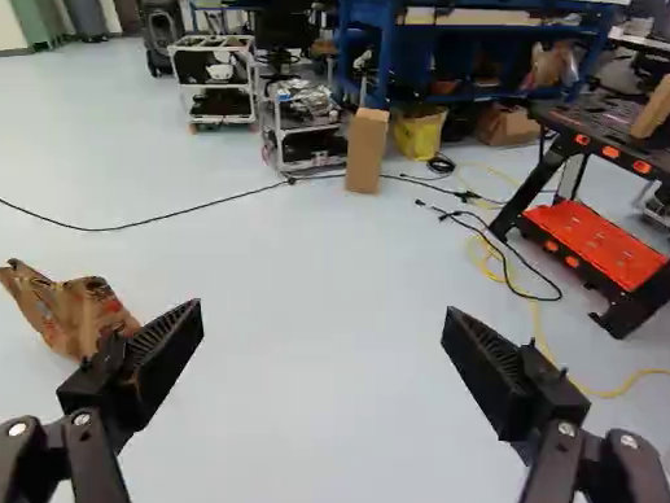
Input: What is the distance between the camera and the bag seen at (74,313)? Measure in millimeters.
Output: 1007 mm
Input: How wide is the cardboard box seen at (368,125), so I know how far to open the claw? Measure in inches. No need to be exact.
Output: 8 in
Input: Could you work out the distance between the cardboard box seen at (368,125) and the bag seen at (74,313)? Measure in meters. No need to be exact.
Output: 1.54 m
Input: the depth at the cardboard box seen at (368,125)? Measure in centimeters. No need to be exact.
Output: 170 cm
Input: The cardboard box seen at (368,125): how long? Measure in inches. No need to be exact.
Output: 19 in
